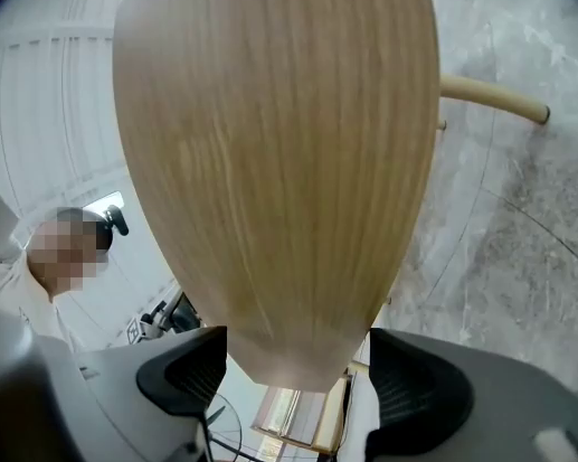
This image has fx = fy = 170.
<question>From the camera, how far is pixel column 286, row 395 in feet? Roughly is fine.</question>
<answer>4 feet</answer>
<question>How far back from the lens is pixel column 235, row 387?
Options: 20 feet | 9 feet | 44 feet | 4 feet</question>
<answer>4 feet</answer>
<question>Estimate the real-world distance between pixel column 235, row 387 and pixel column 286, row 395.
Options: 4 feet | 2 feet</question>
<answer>2 feet</answer>
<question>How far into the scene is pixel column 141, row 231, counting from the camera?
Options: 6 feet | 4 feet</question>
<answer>6 feet</answer>
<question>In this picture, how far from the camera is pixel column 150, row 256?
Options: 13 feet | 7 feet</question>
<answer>7 feet</answer>
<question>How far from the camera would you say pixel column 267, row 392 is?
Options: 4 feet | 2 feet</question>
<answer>4 feet</answer>
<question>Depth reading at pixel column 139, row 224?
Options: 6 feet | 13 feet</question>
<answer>6 feet</answer>
